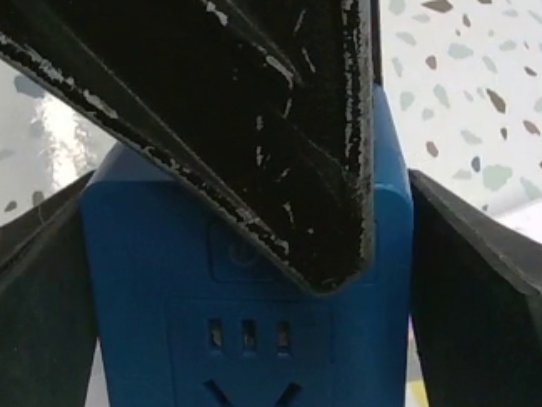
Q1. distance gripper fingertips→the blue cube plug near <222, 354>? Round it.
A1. 4 cm

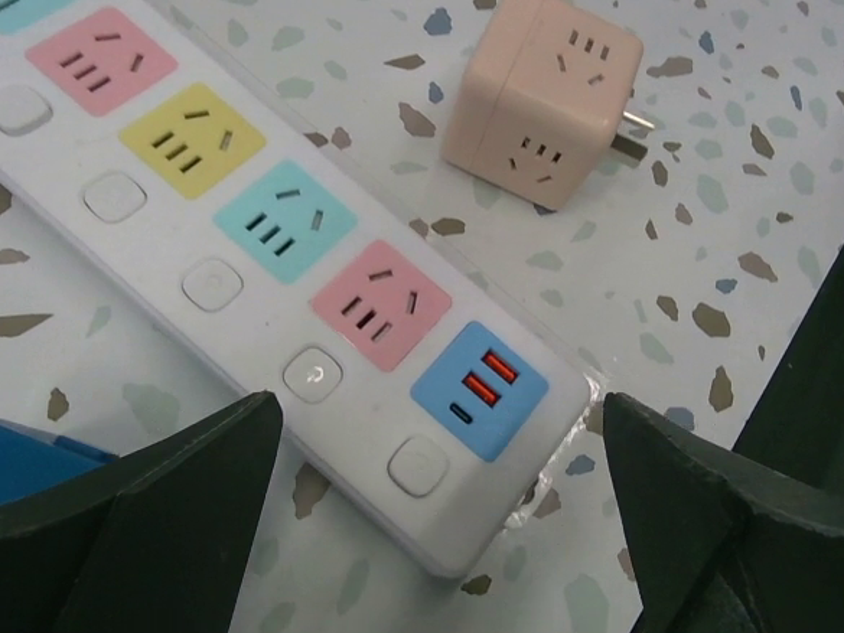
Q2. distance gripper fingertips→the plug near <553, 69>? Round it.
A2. 12 cm

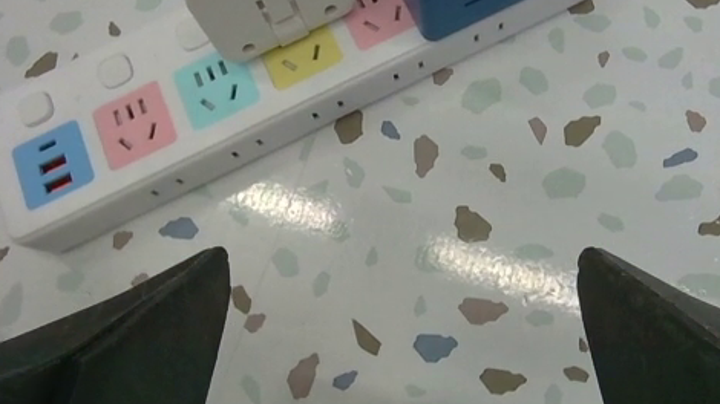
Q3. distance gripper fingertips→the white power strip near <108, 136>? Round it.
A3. 19 cm

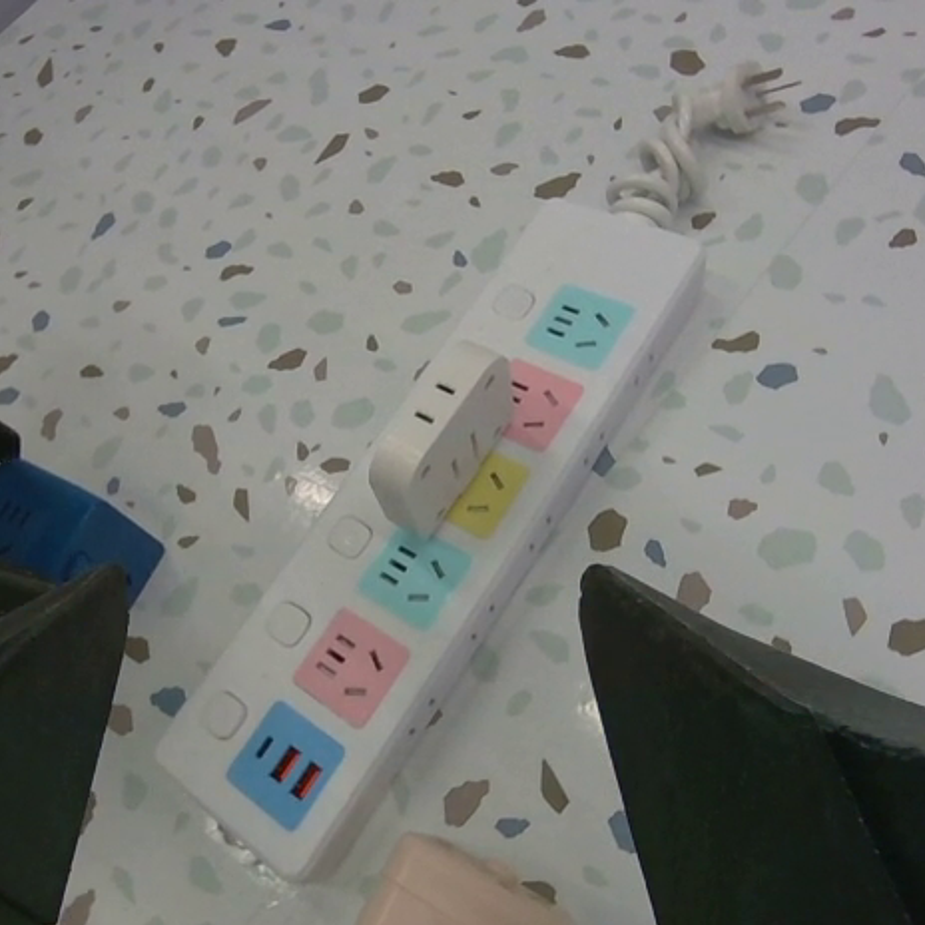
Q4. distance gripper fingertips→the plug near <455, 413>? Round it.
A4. 12 cm

